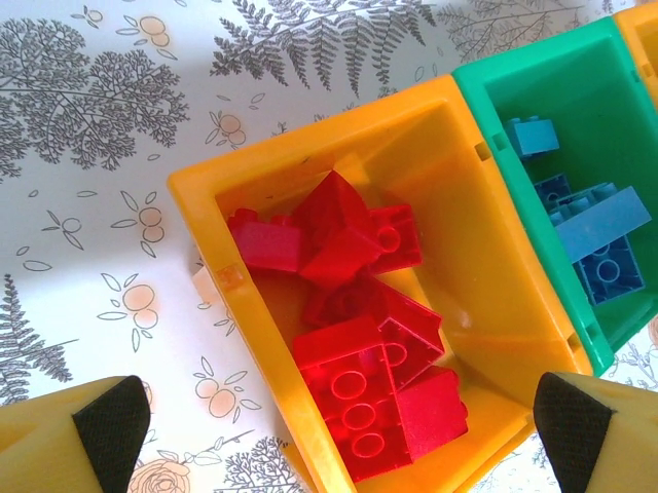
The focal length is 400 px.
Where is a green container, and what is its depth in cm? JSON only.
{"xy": [577, 79], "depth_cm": 21.6}
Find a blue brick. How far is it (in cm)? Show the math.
Position in the image: (594, 223)
Edge pixels: (585, 192), (611, 241)
Size in the image = sqrt((611 - 585)^2 + (241 - 192)^2) = 55 px
Actual size: about 2.7 cm
Distance = focal length * actual size / size in the image = 400 * 2.7 / 55 = 19.6 cm
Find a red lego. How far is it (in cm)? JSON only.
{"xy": [341, 358], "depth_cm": 14.2}
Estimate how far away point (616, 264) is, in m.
0.215
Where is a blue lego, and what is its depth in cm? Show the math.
Position in the image: (533, 138)
Edge pixels: (527, 120), (538, 154)
Size in the image = sqrt((538 - 527)^2 + (154 - 120)^2) = 36 px
Actual size: about 2.1 cm
Distance = focal length * actual size / size in the image = 400 * 2.1 / 36 = 23.3 cm
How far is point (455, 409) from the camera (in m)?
0.190
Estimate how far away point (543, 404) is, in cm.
9.1
